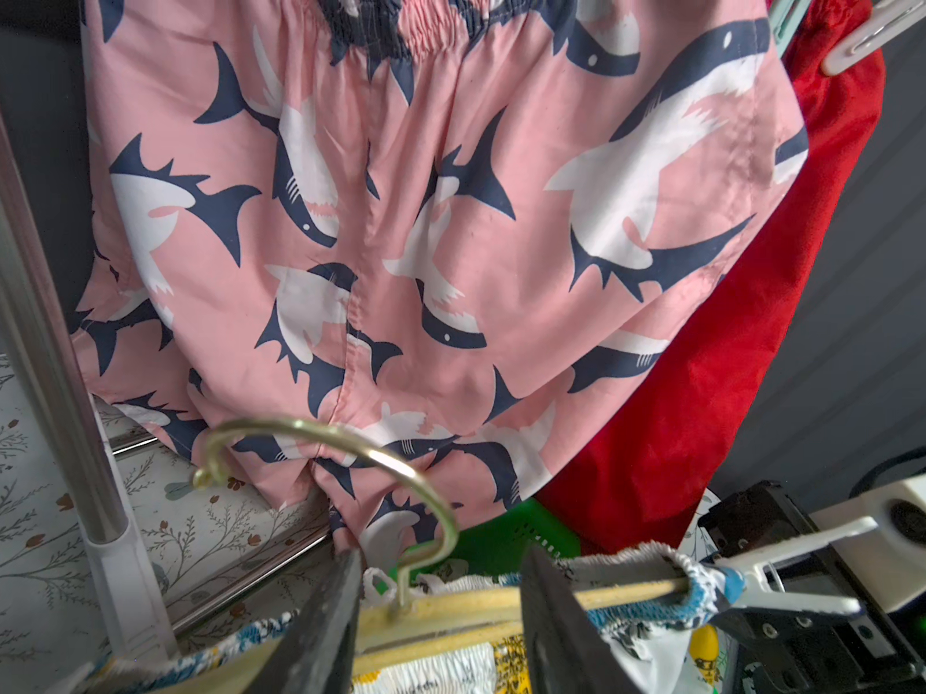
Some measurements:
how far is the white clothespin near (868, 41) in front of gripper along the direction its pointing ~6.9 in.
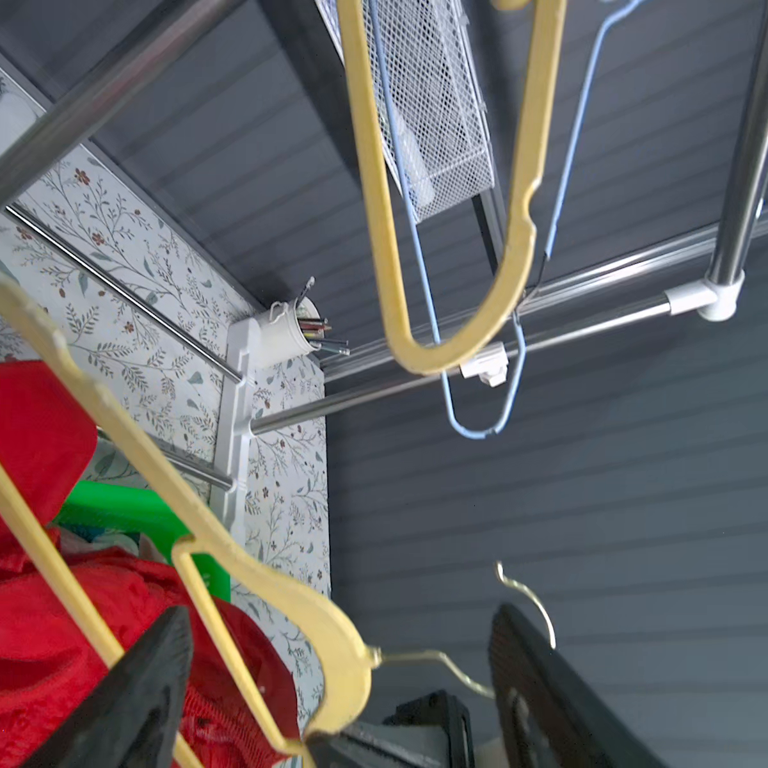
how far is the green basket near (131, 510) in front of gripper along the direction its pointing ~8.9 in.
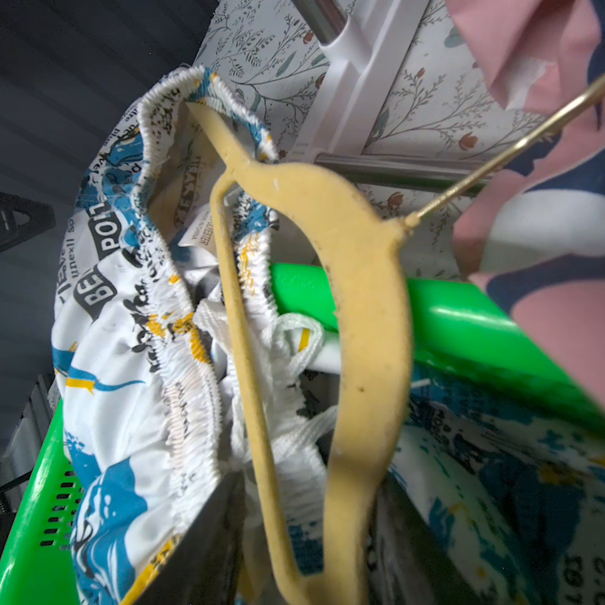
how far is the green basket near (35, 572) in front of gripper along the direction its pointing ~2.3 in.
